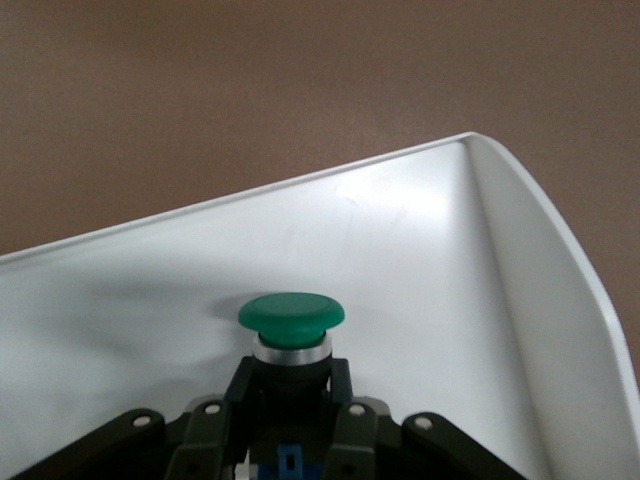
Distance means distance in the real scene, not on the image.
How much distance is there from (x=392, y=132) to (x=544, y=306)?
142 millimetres

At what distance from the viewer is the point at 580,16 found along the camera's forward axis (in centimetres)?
26.7

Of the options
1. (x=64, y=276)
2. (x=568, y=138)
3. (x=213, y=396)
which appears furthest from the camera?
(x=568, y=138)

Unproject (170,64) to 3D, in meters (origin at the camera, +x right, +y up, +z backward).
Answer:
(-0.096, 0.112, -0.243)

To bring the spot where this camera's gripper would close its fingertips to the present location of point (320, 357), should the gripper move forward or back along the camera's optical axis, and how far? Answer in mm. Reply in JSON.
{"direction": "back", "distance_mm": 24}

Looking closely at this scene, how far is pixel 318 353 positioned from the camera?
139 millimetres

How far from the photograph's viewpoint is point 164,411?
17.8 cm

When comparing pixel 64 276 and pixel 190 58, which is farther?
pixel 190 58

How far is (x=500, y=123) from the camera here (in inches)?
10.41

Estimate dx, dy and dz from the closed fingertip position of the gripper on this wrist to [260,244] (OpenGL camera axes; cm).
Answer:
(-1.8, 5.8, -1.6)

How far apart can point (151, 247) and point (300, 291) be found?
0.233 ft

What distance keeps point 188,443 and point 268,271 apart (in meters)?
0.090

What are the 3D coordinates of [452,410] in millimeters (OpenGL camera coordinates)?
(63, -82, -187)

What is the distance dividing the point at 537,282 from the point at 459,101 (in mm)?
142

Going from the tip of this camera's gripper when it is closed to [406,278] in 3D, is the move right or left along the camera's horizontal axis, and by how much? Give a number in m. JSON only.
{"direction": "right", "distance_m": 0.051}

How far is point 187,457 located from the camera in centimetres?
9.1

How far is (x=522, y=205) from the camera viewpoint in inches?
7.06

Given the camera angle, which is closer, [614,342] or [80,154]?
[614,342]

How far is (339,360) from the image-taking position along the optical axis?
152mm

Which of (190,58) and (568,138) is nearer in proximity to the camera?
(190,58)

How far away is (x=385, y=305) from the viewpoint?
0.610 ft

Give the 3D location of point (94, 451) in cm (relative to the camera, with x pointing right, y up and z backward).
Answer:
(-5.9, -5.4, -9.8)

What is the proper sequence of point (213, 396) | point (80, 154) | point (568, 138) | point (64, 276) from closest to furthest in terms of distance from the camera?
1. point (213, 396)
2. point (64, 276)
3. point (80, 154)
4. point (568, 138)

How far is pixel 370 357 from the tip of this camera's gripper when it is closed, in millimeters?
40

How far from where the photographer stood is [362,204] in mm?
181

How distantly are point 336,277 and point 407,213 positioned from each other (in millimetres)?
45

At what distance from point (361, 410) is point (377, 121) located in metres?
0.193
